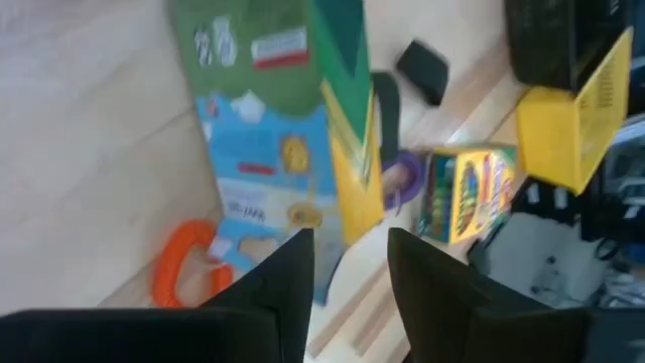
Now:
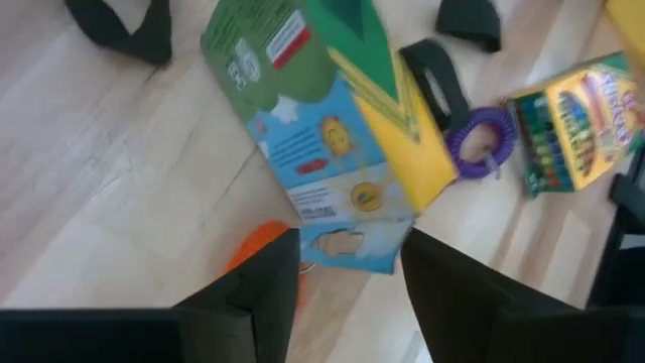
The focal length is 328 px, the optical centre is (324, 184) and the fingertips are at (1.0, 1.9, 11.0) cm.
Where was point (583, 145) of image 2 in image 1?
[466, 209]
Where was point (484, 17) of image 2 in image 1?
[438, 76]
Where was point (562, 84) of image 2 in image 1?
[471, 155]
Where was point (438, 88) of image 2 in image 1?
[379, 119]
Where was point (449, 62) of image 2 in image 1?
[398, 102]
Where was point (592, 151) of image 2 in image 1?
[470, 216]
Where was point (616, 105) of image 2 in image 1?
[498, 186]
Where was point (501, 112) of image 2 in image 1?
[420, 159]
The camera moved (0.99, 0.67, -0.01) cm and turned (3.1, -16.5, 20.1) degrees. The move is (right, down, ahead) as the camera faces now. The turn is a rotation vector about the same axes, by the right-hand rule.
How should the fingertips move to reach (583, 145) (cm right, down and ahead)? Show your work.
Match in image 1: (466, 209)
Lens distortion: small, but the point shifts too little to triangulate reliably
Depth: about 21.5 cm
Right of the camera: about 17.2 cm
Down from the camera: about -2.6 cm
Offset = (right, down, depth) - fingertips = (17.2, -2.6, 21.5) - (1.0, 1.9, 11.0) = (16.2, -4.5, 10.5) cm
If I closed now, would that point be between the fingertips? no
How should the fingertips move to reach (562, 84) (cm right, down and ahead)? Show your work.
Match in image 1: (471, 155)
Lens distortion: small, but the point shifts too little to triangulate reliably
Depth: about 21.1 cm
Right of the camera: about 15.6 cm
Down from the camera: about -6.6 cm
Offset = (right, down, depth) - fingertips = (15.6, -6.6, 21.1) - (1.0, 1.9, 11.0) = (14.6, -8.5, 10.1) cm
If I closed now, would that point be between the fingertips? no
